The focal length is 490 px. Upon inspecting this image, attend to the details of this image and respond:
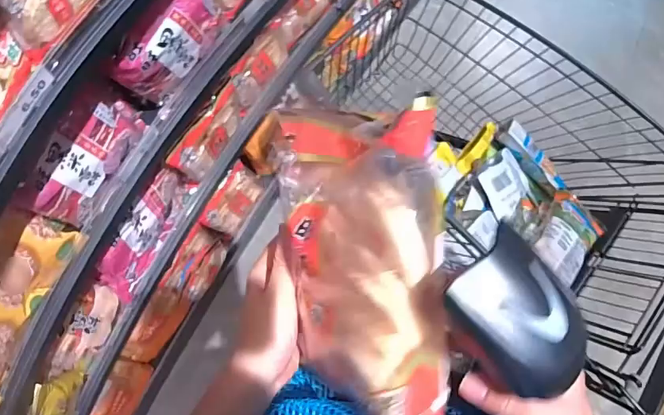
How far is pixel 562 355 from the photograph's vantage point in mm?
226

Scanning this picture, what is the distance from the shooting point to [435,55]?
1.031 meters

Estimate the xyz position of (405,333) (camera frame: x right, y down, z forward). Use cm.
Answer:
(4.2, 7.2, 27.1)

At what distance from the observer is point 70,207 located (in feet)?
1.908

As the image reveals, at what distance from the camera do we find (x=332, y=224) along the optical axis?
0.309m

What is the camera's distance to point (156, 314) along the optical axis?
1.121 metres

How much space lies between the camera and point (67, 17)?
0.393 meters

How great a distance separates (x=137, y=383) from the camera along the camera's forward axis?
45.01 inches

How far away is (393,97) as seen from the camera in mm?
1104

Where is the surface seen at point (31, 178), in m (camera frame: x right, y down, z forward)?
(-0.362, -0.045, 0.506)

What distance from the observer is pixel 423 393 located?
0.902 feet
